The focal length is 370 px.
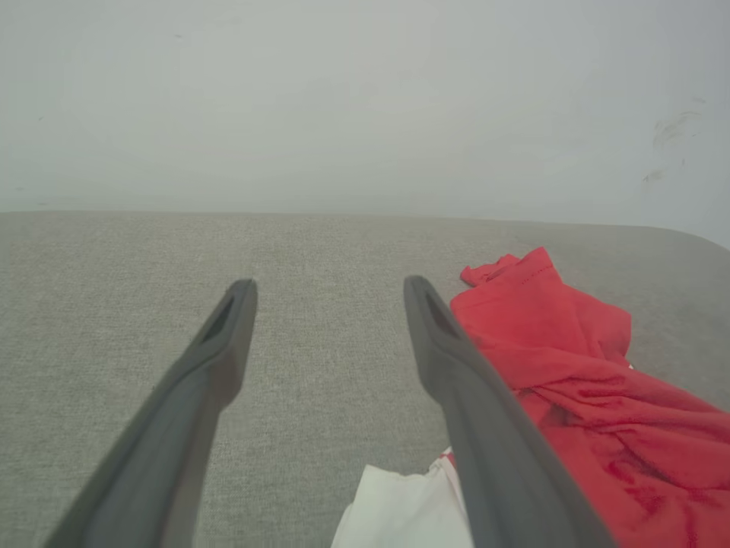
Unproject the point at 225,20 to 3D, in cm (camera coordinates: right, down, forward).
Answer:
(-18.4, -33.4, 46.4)

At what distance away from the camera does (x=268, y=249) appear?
1.180ft

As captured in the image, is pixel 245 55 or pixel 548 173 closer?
pixel 245 55

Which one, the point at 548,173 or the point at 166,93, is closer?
the point at 166,93

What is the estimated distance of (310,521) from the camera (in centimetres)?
18.3

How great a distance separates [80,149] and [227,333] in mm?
633

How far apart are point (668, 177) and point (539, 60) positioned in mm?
401

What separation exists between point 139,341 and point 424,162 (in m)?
0.517

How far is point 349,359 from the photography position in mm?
261

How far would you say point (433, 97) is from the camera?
0.569 m

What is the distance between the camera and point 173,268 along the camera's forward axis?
317 mm

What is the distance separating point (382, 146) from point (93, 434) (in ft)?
1.746

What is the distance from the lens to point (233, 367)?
0.080 m

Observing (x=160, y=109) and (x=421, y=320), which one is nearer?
(x=421, y=320)

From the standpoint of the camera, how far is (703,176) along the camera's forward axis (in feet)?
2.476

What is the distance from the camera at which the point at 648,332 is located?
333 mm

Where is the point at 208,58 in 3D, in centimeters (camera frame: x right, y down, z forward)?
(-21.5, -29.7, 48.5)

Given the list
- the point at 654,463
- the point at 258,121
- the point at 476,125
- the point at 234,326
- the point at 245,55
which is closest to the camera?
the point at 234,326

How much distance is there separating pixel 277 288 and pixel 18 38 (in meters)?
0.509

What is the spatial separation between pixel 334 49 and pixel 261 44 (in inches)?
3.95

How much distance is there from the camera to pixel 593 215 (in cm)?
76.3

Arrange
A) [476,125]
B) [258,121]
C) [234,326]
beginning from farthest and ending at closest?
1. [476,125]
2. [258,121]
3. [234,326]

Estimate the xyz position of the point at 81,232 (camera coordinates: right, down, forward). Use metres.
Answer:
(-0.287, -0.042, 0.356)
